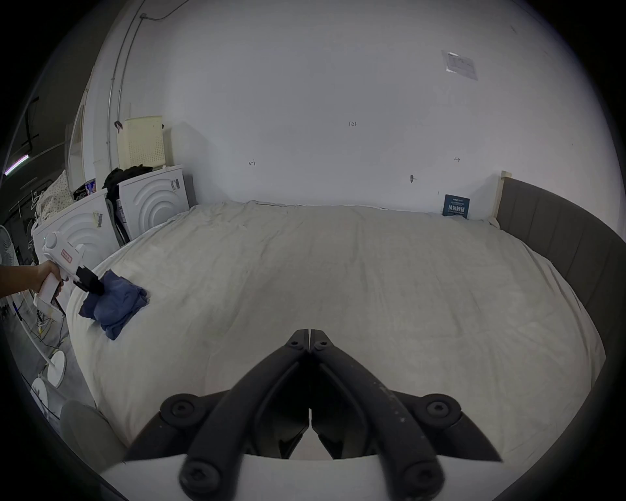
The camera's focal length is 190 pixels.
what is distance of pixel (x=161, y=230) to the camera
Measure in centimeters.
~74.8 cm
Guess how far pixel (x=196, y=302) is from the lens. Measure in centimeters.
~34.4 cm
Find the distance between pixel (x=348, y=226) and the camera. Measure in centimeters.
~69.7 cm
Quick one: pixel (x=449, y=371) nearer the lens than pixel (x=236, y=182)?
yep
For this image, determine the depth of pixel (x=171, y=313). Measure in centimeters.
~30.8 cm
